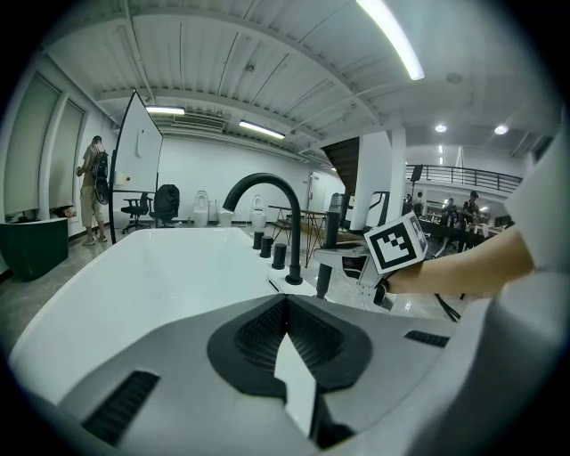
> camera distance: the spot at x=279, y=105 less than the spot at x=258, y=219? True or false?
true
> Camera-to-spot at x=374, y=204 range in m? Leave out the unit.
2.77
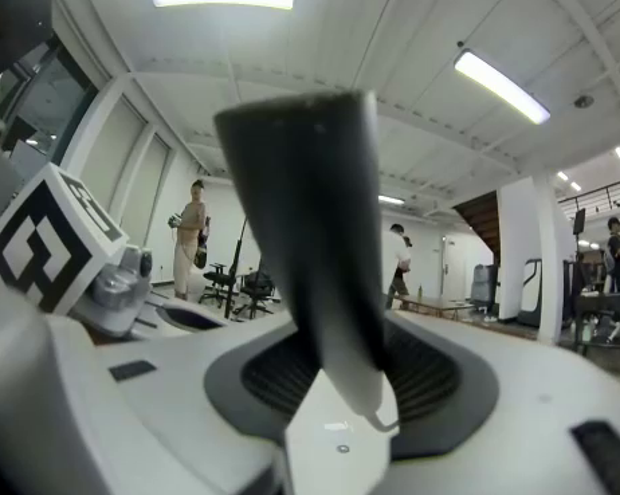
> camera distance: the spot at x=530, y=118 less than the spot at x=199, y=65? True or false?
true
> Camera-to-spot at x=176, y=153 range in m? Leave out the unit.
3.51
